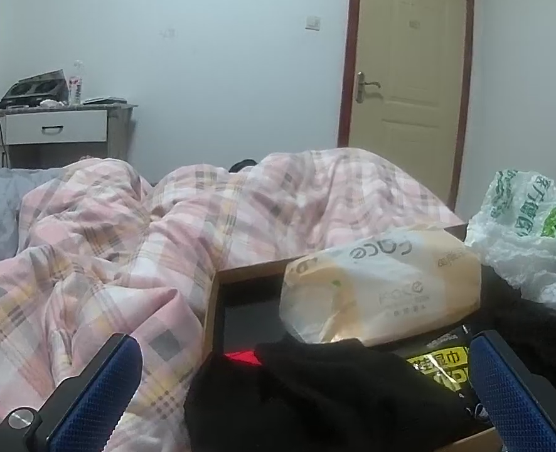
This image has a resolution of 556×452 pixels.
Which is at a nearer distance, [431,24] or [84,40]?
[84,40]

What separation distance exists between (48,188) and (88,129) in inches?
52.06

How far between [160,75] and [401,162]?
160.1cm

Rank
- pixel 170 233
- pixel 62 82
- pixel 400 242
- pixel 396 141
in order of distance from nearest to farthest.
pixel 400 242, pixel 170 233, pixel 62 82, pixel 396 141

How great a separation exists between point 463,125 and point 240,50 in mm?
1571

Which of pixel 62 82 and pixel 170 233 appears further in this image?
pixel 62 82

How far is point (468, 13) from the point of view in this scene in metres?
2.140

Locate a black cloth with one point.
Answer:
[331, 414]

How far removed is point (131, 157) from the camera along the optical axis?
214.2cm

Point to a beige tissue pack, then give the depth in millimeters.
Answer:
(381, 285), 285 millimeters

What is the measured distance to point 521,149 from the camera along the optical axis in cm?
186.3

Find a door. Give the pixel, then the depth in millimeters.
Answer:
(409,78), 2244 millimeters

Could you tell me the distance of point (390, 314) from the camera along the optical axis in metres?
0.277

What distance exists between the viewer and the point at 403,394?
0.158 meters

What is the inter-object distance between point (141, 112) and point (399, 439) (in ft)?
7.345

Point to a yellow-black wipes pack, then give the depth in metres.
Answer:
(440,363), 0.195 metres

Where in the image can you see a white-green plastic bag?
(541, 235)

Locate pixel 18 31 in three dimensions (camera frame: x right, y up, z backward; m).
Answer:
(-1.605, 1.163, -1.740)

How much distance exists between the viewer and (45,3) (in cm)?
172.8

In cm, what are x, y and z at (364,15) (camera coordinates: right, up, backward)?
(51.8, 129.4, -207.8)

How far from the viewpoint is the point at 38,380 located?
184mm

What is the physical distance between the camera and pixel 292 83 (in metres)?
2.171

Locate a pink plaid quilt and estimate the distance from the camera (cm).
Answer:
[98,260], 32.6 cm
